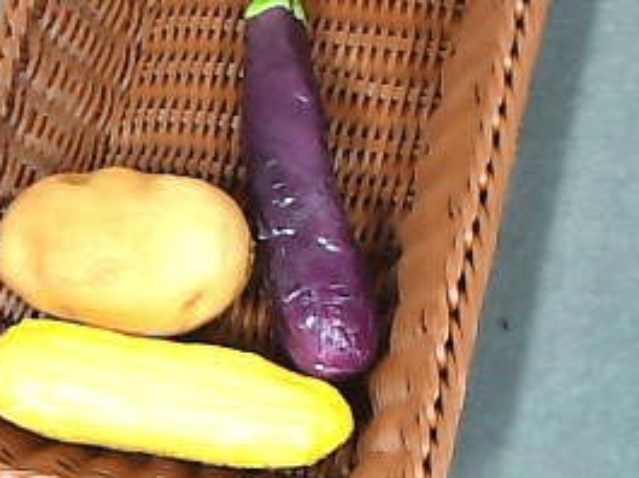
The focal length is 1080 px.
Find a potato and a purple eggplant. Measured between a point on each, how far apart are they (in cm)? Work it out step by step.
Potato: pixel (124, 252), depth ≈ 36.5 cm
Purple eggplant: pixel (324, 300), depth ≈ 36.9 cm
Offset across the image ≈ 7.0 cm
Depth offset = 36.9 - 36.5 = 0.4 cm
Total distance = √(offset across the image² + depth offset²) = √(7.0² + 0.4²) = 7.0 cm
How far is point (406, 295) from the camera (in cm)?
38.2
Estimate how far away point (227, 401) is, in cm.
37.0
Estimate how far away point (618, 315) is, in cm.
40.3
